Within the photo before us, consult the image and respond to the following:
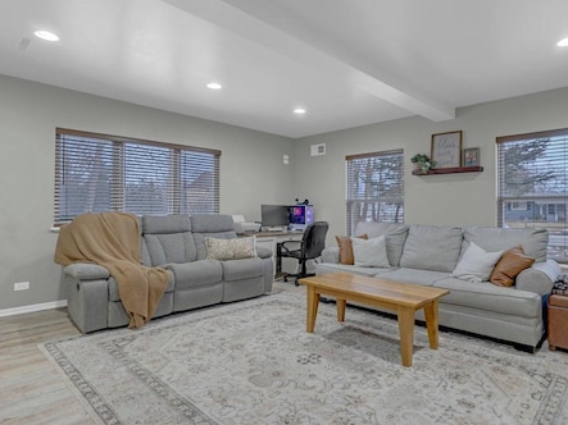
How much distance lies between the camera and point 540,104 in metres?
3.98

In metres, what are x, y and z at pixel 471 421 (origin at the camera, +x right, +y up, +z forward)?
(1.02, -1.14, 1.83)

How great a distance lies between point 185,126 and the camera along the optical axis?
545 centimetres

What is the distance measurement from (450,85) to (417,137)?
1.28 m

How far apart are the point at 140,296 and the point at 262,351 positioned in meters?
1.38

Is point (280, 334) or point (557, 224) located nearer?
point (280, 334)

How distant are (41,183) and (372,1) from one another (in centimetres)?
396

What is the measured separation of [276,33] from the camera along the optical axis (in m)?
2.58

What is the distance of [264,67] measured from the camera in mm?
3642

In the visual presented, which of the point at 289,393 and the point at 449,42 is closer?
the point at 289,393

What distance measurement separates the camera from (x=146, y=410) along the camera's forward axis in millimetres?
2093

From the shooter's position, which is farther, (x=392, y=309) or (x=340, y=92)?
(x=340, y=92)

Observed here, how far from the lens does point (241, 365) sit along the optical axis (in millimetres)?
2629

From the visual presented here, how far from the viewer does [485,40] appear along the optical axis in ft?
9.40

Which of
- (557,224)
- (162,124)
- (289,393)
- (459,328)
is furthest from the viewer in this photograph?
(162,124)

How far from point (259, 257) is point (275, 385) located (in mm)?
2534

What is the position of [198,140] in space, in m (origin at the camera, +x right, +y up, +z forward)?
(-1.28, 1.10, 5.58)

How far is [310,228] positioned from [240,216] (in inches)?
53.2

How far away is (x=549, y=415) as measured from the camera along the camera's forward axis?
185cm

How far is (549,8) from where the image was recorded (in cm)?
237

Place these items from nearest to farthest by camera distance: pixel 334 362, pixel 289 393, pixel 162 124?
pixel 289 393, pixel 334 362, pixel 162 124

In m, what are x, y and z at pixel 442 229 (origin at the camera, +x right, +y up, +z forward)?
(1.89, -0.21, 4.06)

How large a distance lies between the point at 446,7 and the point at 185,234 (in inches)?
150
